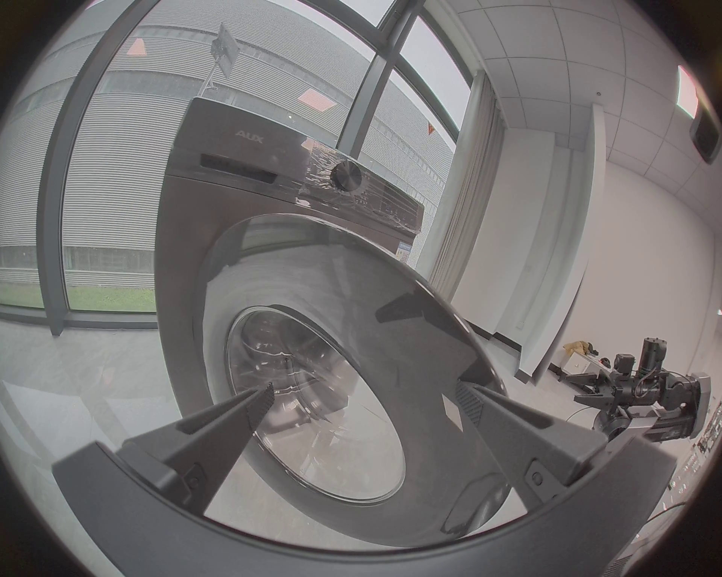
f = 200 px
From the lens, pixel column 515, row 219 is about 6 feet away.
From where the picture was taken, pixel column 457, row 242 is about 6 feet away.
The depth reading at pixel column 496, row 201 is 7 feet.
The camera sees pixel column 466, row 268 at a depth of 8 feet.
